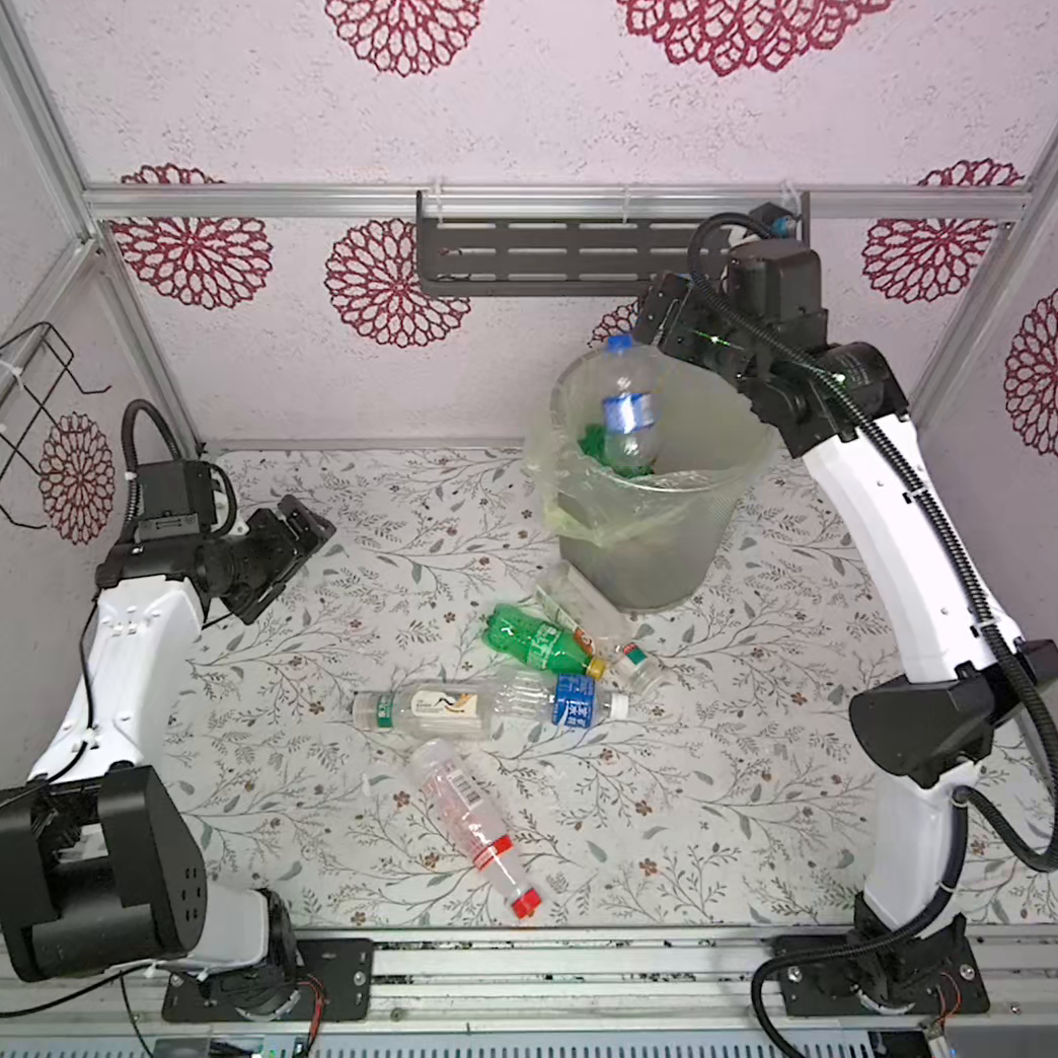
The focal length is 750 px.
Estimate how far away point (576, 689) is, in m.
0.889
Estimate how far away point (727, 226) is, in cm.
61.3
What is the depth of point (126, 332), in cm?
107.2
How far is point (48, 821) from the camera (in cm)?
45.0
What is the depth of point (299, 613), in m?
1.035
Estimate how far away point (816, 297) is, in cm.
54.8
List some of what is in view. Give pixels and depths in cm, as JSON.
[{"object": "clear bottle red cap", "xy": [474, 818], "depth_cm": 80.8}]
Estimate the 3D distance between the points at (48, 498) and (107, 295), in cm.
30.2
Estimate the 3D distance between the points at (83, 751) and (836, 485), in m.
0.518
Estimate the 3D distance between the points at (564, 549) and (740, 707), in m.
0.317
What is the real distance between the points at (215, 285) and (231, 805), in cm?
68.6
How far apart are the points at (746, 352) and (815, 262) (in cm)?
8.2
